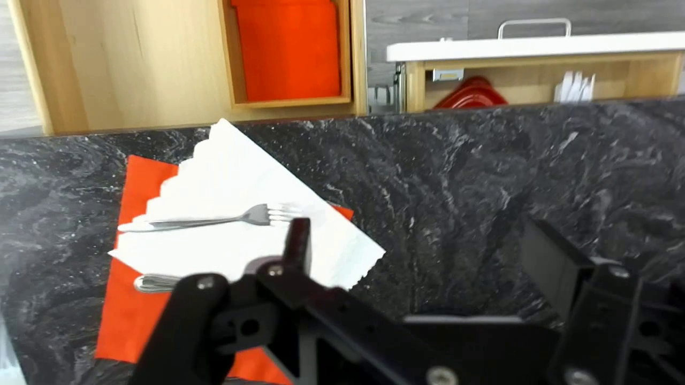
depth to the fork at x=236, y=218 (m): 0.44
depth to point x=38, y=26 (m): 0.45
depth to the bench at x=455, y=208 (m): 0.47
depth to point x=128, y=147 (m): 0.40
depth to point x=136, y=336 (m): 0.46
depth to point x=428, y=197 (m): 0.47
